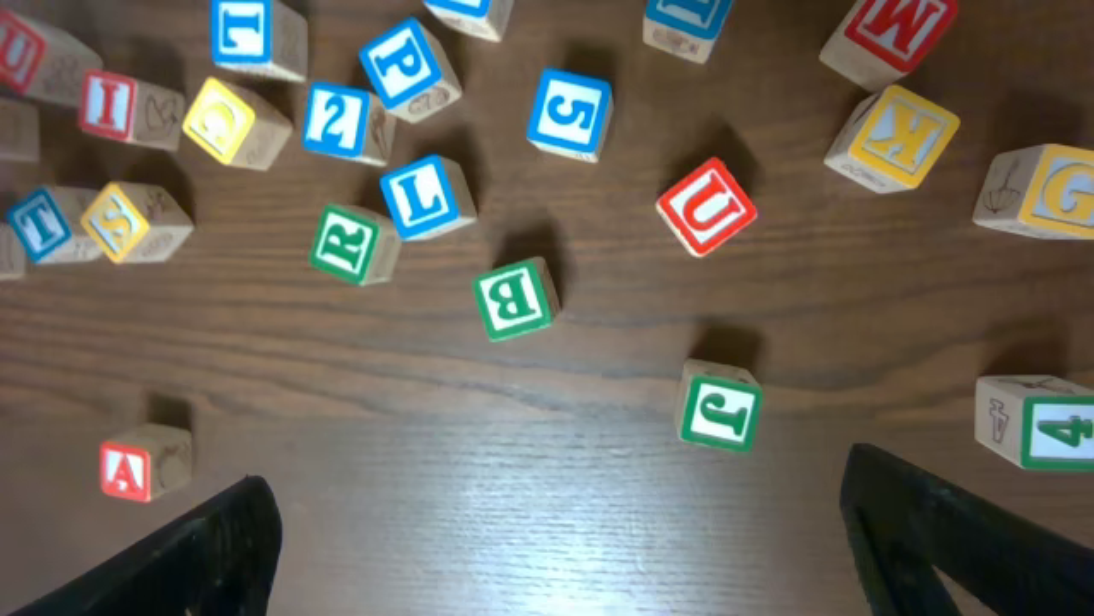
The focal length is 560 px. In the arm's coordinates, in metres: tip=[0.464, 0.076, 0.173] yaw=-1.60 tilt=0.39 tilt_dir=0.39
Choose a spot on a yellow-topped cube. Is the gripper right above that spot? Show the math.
Yellow-topped cube: at (1035, 202)
Spot straight below the gripper: (603, 349)
Error right in the picture ~ 0.163 m
Error up in the picture ~ 0.067 m
Picture right, in the arm's axes = (cos(yaw), sin(yaw)) = (cos(-1.60), sin(-1.60)) = (-0.029, -1.000)
Picture up, in the arm's axes = (-sin(yaw), cos(yaw)) = (1.000, -0.029)
Move = error right * picture right + error up * picture up = 0.163 * (-0.029, -1.000) + 0.067 * (1.000, -0.029) = (0.062, -0.165) m
New position = tip + move = (0.464, 0.076) + (0.062, -0.165) = (0.526, -0.089) m
Distance to move = sqrt(0.062**2 + (-0.165)**2) = 0.176 m
Lined up (within 0.02 m)? 0.176 >= 0.02, so no
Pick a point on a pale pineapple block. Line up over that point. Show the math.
Pale pineapple block: at (1035, 409)
Spot straight below the gripper: (603, 349)
Error right in the picture ~ 0.170 m
Error up in the picture ~ -0.013 m
Picture right, in the arm's axes = (cos(yaw), sin(yaw)) = (cos(-1.60), sin(-1.60)) = (-0.029, -1.000)
Picture up, in the arm's axes = (-sin(yaw), cos(yaw)) = (1.000, -0.029)
Move = error right * picture right + error up * picture up = 0.170 * (-0.029, -1.000) + (-0.013) * (1.000, -0.029) = (-0.018, -0.170) m
New position = tip + move = (0.464, 0.076) + (-0.018, -0.170) = (0.446, -0.094) m
Distance to move = sqrt((-0.018)**2 + (-0.170)**2) = 0.171 m
Already lined up (within 0.02 m)? 0.171 >= 0.02, so no
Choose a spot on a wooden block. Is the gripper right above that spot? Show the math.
Wooden block: at (146, 459)
Spot straight below the gripper: (603, 349)
Error right in the picture ~ -0.236 m
Error up in the picture ~ -0.062 m
Picture right, in the arm's axes = (cos(yaw), sin(yaw)) = (cos(-1.60), sin(-1.60)) = (-0.029, -1.000)
Picture up, in the arm's axes = (-sin(yaw), cos(yaw)) = (1.000, -0.029)
Move = error right * picture right + error up * picture up = -0.236 * (-0.029, -1.000) + (-0.062) * (1.000, -0.029) = (-0.055, 0.238) m
New position = tip + move = (0.464, 0.076) + (-0.055, 0.238) = (0.409, 0.314) m
Distance to move = sqrt((-0.055)**2 + 0.238**2) = 0.244 m
Lined up (within 0.02 m)? 0.244 >= 0.02, so no
